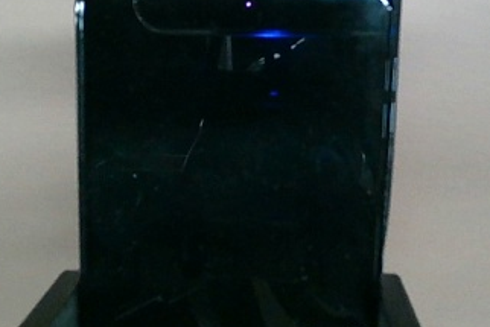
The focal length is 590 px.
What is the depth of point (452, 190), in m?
0.30
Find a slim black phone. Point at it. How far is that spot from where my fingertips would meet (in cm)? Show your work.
Where the fingertips would meet: at (234, 294), depth ≈ 16.4 cm
Slim black phone: at (236, 93), depth ≈ 12.9 cm
Forward = object depth - fingertip depth = 12.9 - 16.4 = -3.5 cm
Right of the fingertips ≈ 0.3 cm
Down from the fingertips ≈ -5.7 cm
Distance = √(forward² + right² + down²) = √((-3.5)² + 0.3² + (-5.7)²) = 6.7 cm
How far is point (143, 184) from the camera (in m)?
0.13
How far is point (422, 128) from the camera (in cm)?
29.1
